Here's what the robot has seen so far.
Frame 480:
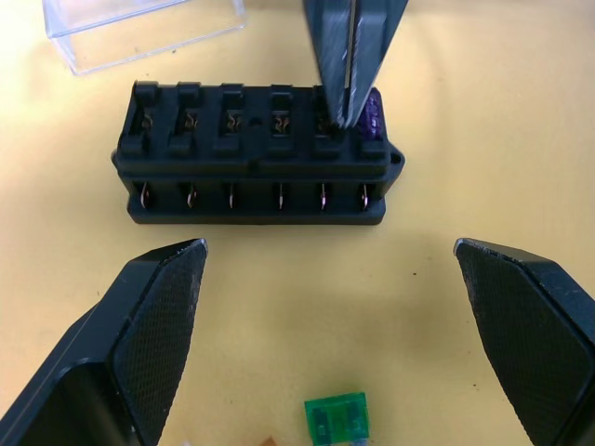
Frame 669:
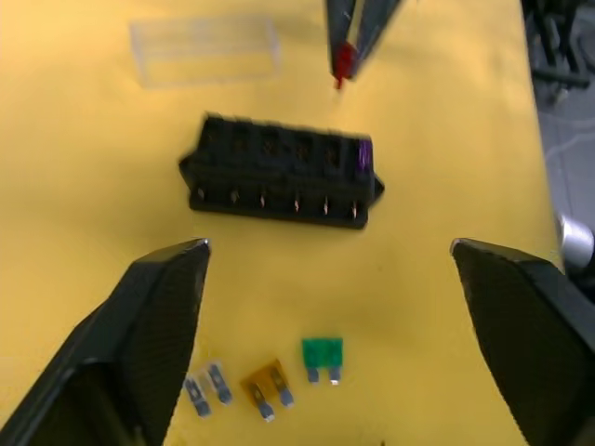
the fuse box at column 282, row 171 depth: 17.2 cm
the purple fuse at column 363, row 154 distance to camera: 18.1 cm
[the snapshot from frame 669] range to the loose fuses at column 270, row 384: 15.1 cm
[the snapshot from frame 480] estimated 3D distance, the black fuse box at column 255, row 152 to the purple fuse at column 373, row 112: 3.8 cm
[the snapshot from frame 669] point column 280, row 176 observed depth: 17.1 cm
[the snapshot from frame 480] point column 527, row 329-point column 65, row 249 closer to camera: point column 527, row 329
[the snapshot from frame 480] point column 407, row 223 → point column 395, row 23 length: 6.2 cm
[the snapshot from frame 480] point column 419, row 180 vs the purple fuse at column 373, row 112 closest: the purple fuse at column 373, row 112
